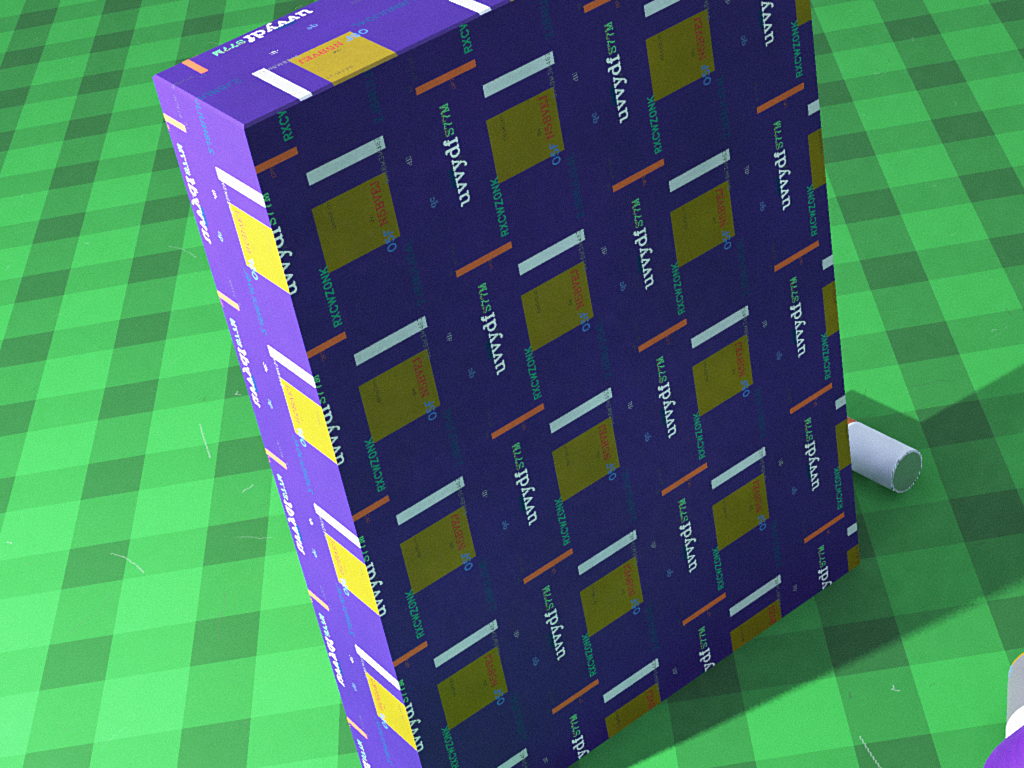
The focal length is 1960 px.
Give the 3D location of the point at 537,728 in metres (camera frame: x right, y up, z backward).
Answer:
(0.009, -0.116, -0.660)

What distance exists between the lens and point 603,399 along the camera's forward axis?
0.619 metres

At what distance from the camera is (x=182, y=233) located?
103.8cm

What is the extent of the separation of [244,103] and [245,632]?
1.014ft

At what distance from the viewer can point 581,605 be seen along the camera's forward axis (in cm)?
65.0

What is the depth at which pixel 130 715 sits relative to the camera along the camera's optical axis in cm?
73.9

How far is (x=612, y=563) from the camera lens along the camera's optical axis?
0.651 metres

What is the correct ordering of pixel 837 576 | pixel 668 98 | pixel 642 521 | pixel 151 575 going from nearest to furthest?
pixel 668 98 < pixel 642 521 < pixel 837 576 < pixel 151 575

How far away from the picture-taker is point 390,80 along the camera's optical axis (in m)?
0.522

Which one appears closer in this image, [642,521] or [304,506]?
[304,506]

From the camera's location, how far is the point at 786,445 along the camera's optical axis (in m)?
0.683

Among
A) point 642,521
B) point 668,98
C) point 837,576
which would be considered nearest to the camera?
point 668,98

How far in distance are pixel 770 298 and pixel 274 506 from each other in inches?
10.69

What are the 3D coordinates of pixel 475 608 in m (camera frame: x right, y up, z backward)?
(-0.012, -0.071, -0.620)

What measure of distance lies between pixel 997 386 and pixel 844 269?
11.6cm

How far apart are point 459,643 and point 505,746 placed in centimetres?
5.3

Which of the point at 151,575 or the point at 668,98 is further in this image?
the point at 151,575

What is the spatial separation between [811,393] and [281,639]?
229 millimetres

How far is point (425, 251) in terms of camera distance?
0.552 m

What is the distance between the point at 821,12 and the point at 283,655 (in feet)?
1.823

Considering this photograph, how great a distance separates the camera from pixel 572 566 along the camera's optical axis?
0.640 meters

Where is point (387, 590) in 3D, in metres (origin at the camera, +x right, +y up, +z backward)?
(-0.038, -0.062, -0.593)

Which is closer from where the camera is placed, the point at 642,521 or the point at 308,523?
the point at 308,523
